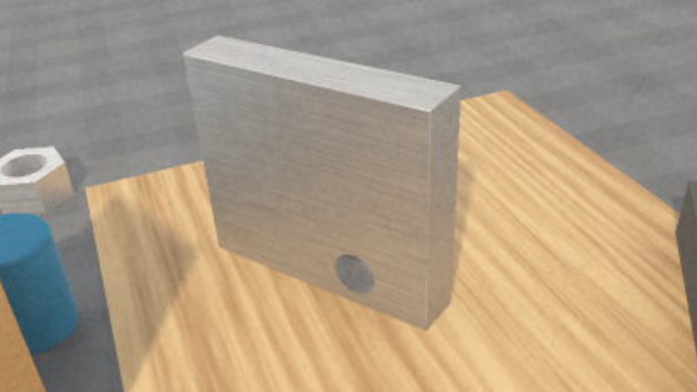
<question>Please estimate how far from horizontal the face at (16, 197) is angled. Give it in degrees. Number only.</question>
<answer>90</answer>
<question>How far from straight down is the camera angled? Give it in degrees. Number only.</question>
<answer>58</answer>
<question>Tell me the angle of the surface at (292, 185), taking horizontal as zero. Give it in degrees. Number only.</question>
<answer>90</answer>
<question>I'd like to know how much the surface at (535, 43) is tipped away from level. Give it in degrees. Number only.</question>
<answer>0</answer>
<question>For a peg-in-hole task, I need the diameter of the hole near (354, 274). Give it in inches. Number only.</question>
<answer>0.8</answer>
